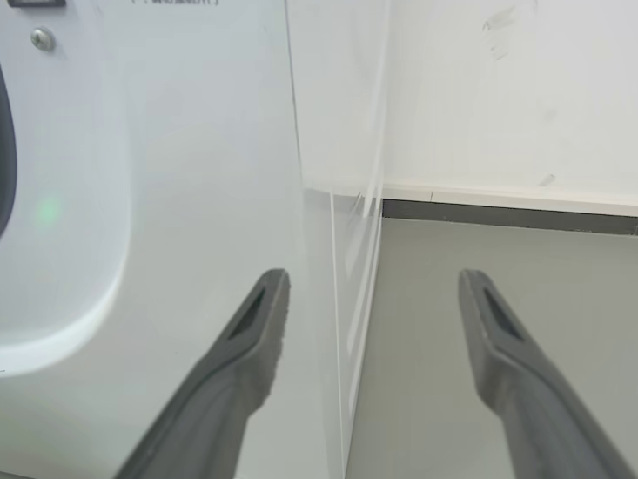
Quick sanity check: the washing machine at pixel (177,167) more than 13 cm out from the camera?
Yes.
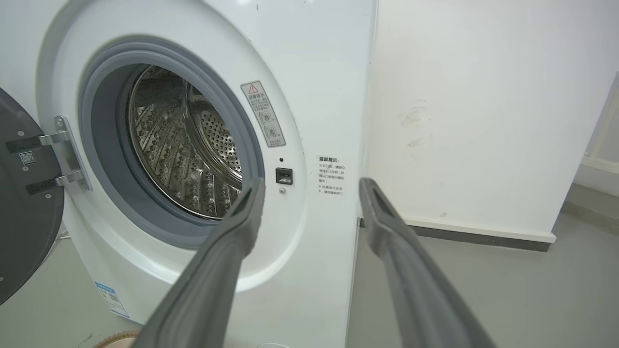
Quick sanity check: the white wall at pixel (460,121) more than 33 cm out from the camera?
Yes.
